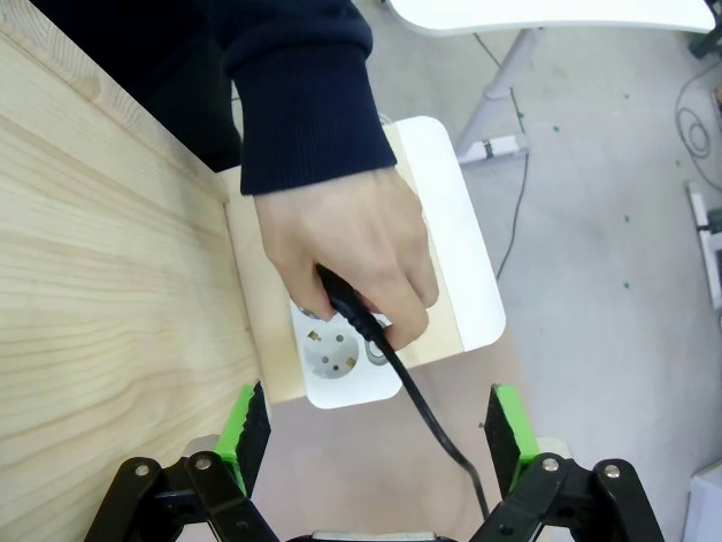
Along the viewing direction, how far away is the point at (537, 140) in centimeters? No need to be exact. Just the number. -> 136
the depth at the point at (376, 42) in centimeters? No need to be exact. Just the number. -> 140
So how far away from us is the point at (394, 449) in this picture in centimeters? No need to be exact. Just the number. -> 37
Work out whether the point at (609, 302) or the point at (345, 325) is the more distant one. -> point at (609, 302)
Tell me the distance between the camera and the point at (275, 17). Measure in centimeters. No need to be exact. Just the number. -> 17
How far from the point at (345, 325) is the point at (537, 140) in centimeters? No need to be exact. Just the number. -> 135
